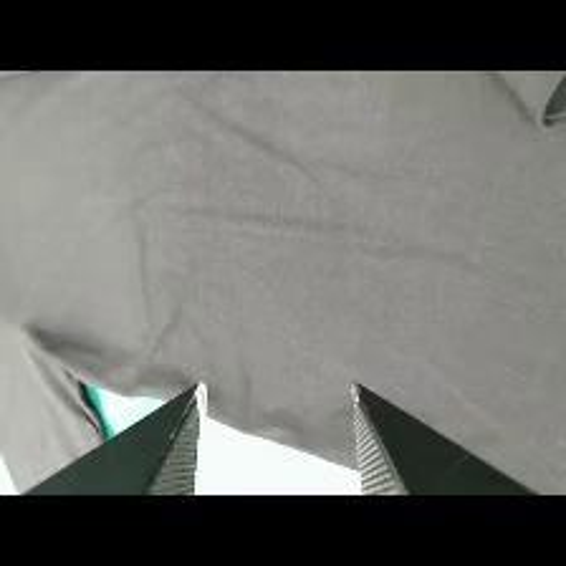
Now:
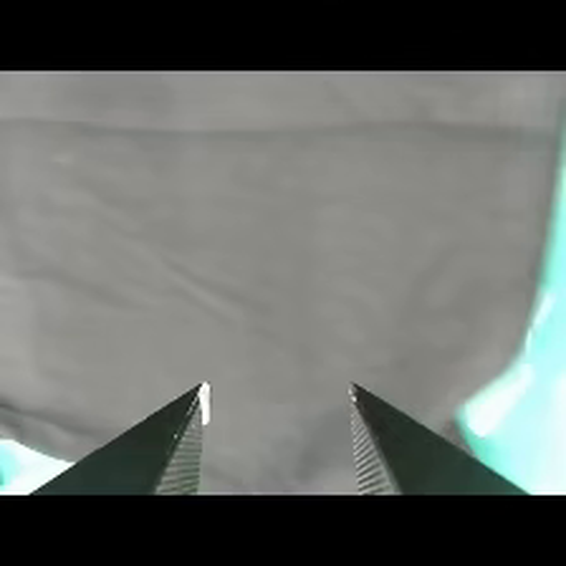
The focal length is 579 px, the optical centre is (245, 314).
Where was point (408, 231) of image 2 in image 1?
[532, 309]
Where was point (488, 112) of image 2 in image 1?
out of view
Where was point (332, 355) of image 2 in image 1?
[437, 421]
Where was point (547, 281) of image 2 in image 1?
out of view
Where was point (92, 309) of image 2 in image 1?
[198, 344]
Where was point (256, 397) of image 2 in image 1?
[353, 450]
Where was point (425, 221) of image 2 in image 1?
[553, 301]
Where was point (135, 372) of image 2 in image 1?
[234, 408]
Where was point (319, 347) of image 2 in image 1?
[424, 411]
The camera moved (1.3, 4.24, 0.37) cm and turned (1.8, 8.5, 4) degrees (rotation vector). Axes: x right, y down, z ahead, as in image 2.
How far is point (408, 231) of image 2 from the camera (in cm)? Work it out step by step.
Same point in image 1: (532, 309)
Lens distortion: small
With the camera's turn undone = (532, 309) rotated by (-1.8, -8.5, -4) degrees = (431, 311)
Shift in y = 311 - 231 = 80 px
Pixels from centre = 311 - 314 = -3 px
Depth = (focal length * move down - pixels from centre * move ahead) / shift = (579 * 4.24 - (-3) * 0.37) / 80 = (2454.96 - (-1.11)) / 80 = 2456.07 / 80 = 30.7 cm
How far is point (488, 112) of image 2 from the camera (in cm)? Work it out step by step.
Same point in image 1: out of view, so can't triangulate
Depth by eye: about 27.5 cm
